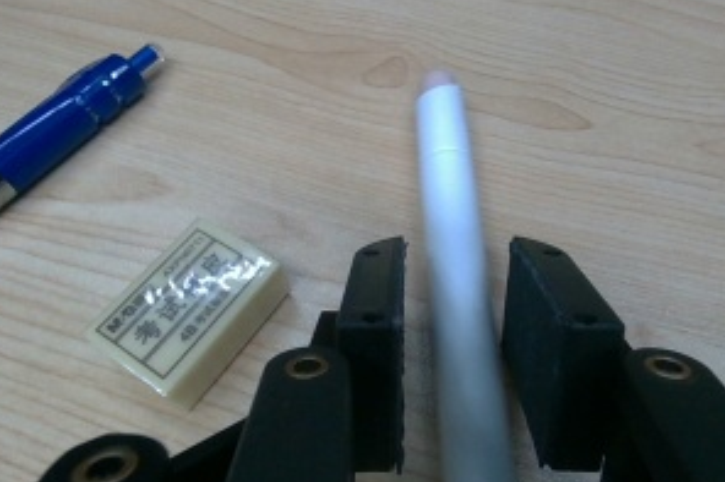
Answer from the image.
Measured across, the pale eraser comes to 0.031 meters.
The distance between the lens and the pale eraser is 0.100 meters.
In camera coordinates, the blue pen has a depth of 0.123 meters.
